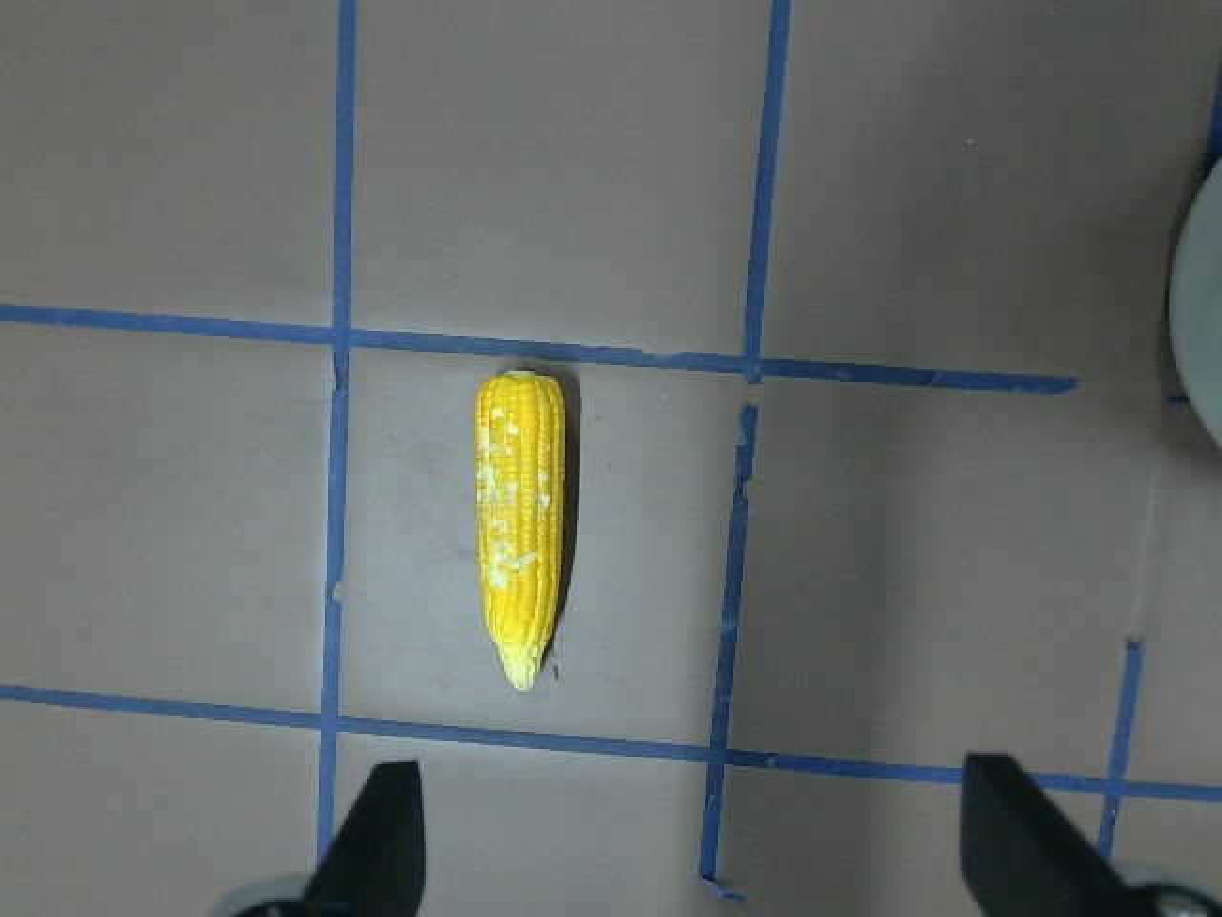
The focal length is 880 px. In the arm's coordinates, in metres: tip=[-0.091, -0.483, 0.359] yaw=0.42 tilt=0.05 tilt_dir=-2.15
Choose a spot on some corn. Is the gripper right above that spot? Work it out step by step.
Corn: pixel (520, 409)
Spot straight below the gripper: (665, 474)
Offset right in the image ≈ -0.080 m
Offset up in the image ≈ 0.042 m
Image right, in the arm's axes = (cos(yaw), sin(yaw)) = (cos(0.42), sin(0.42)) = (0.913, 0.408)
Image up, in the arm's axes = (-sin(yaw), cos(yaw)) = (-0.408, 0.913)
Move = offset right * image right + offset up * image up = -0.080 * (0.913, 0.408) + 0.042 * (-0.408, 0.913) = (-0.090, 0.006) m
Goal = tip + move = (-0.091, -0.483) + (-0.090, 0.006) = (-0.181, -0.477) m
Distance to move = sqrt((-0.090)^2 + 0.006^2) = 0.090 m
Lined up (within 0.02 m)? 0.090 >= 0.02, so no
